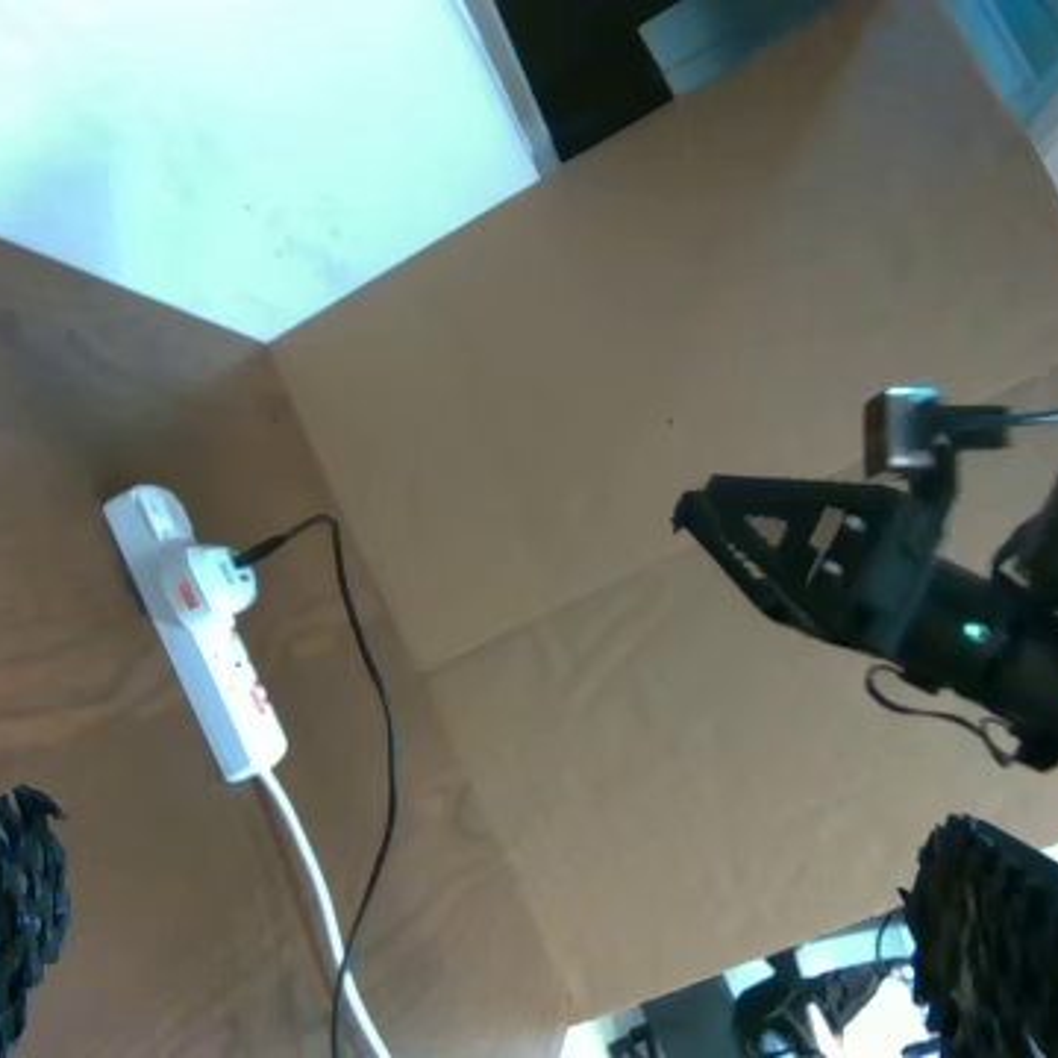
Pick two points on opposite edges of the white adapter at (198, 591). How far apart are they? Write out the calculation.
Actual size ≈ 20.4 cm
Opposite edges: (149, 486), (278, 760)
Size in the image = √((278 − 149)² + (760 − 486)²) = 303 px
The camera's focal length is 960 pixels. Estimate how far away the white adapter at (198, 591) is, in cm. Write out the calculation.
Depth = focal length × actual size / size in the image = 960 × 20.4 / 303 = 64.6 cm
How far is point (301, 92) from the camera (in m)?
0.691
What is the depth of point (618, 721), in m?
0.995
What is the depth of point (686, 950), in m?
0.982
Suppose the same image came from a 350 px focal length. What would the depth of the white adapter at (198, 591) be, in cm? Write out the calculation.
Depth = focal length × actual size / size in the image = 350 × 20.4 / 303 = 23.6 cm
